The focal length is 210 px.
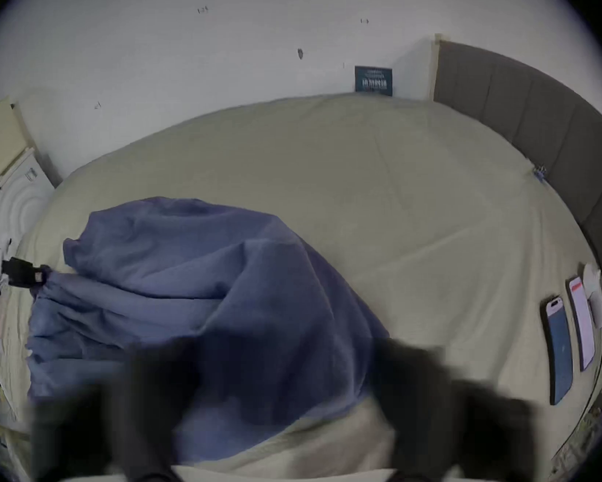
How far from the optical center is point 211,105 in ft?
2.302

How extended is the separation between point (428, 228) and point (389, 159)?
6.16 inches

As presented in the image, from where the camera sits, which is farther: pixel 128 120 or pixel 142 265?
pixel 128 120

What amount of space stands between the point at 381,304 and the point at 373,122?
445mm

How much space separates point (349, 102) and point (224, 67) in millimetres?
513

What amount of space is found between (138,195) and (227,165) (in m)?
0.202

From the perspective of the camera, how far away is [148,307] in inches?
6.15

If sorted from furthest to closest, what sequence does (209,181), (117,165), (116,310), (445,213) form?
(117,165), (209,181), (445,213), (116,310)

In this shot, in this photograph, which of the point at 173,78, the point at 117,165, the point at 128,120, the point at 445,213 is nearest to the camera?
the point at 445,213

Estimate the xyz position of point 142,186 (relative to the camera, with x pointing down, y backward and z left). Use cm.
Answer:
(-12.1, -35.4, 34.1)

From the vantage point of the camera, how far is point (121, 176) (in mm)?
422

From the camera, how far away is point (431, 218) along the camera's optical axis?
0.766 feet

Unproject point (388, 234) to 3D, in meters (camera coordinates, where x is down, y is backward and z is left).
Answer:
(-0.007, -0.225, -0.100)

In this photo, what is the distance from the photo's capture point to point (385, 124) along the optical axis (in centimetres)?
42.5

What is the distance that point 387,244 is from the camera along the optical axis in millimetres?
216

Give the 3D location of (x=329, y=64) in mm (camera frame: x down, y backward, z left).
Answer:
(-714, -639, -128)

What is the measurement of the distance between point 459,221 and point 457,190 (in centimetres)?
7.1

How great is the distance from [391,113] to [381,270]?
517 millimetres

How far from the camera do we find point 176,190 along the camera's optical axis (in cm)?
32.0

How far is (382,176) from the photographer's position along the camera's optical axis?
0.291m

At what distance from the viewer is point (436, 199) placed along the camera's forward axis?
9.98 inches

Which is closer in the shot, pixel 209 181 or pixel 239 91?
pixel 209 181

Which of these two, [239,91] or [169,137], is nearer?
[169,137]
